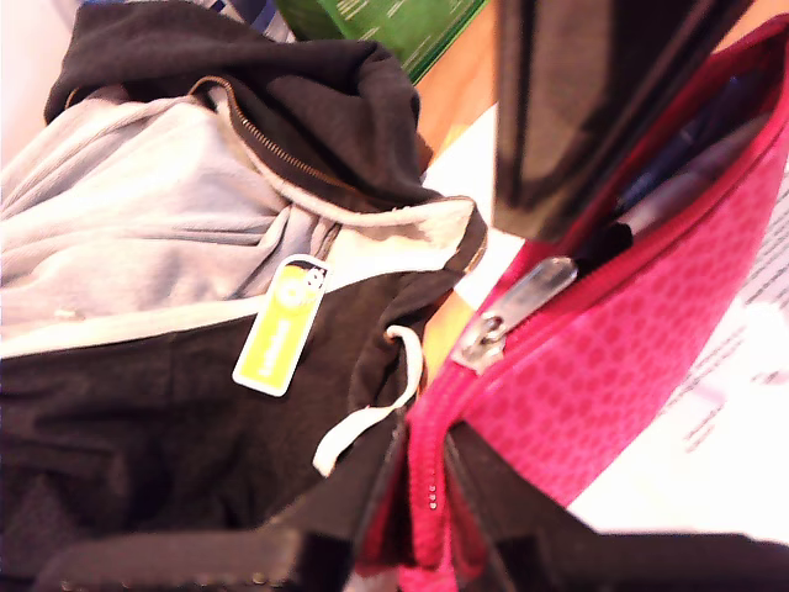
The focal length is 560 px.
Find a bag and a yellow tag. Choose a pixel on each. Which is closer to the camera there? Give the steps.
Bag: at (587, 370), depth ~ 13.7 cm
Yellow tag: at (280, 329), depth ~ 38.2 cm
Comparison: 13.7 < 38.2
Answer: bag
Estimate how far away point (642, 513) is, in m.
0.27
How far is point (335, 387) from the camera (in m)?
0.37
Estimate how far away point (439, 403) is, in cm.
11.2
